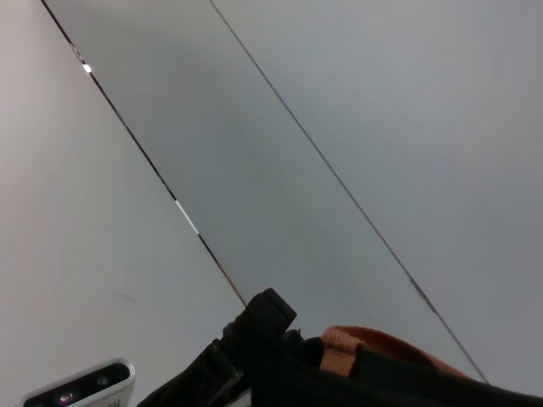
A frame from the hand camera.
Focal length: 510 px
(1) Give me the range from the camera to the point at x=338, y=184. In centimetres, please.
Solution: about 65.1 cm
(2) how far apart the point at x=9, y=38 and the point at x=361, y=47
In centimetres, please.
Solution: about 76.8 cm
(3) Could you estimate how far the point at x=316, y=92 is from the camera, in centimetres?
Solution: about 61.9 cm
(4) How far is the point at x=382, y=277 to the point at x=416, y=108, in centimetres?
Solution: about 23.3 cm
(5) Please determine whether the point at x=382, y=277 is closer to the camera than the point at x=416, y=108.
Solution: no
